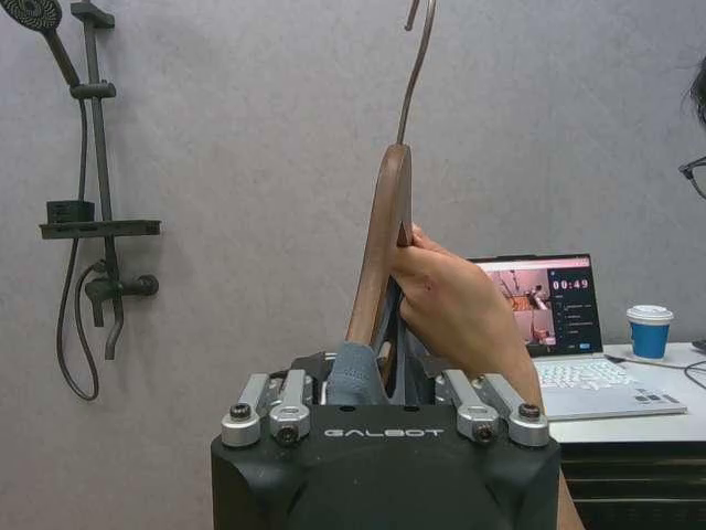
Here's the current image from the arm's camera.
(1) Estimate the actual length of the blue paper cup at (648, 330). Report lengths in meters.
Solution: Approximately 0.124 m.
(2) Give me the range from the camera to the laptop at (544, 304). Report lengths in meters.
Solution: Around 0.982 m.
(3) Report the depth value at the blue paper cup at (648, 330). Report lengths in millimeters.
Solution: The camera is 976 mm from the blue paper cup at (648, 330).
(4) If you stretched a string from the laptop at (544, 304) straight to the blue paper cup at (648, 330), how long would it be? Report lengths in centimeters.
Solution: It comes to 24.3 cm.
